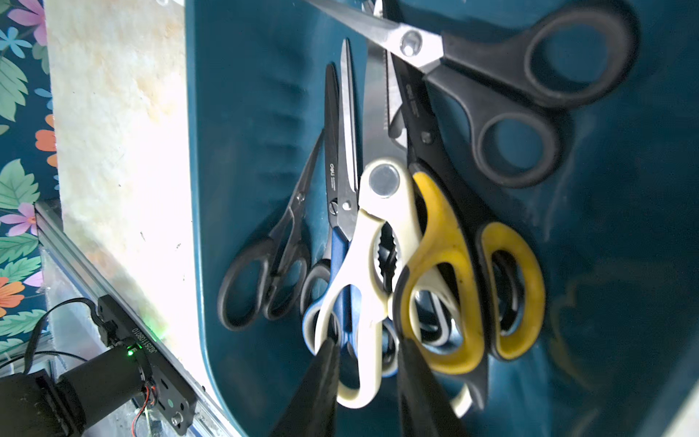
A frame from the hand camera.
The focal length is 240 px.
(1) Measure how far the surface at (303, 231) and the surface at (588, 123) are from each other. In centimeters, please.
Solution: Around 14.5 centimeters.
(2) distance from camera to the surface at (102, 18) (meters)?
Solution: Around 0.222 meters.
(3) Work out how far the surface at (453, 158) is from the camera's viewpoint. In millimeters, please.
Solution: Around 116 millimeters.
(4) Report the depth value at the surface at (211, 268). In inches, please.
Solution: Around 4.6 inches.
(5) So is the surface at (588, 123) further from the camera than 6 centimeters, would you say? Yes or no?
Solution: Yes.
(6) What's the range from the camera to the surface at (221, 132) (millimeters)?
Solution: Around 104 millimeters.
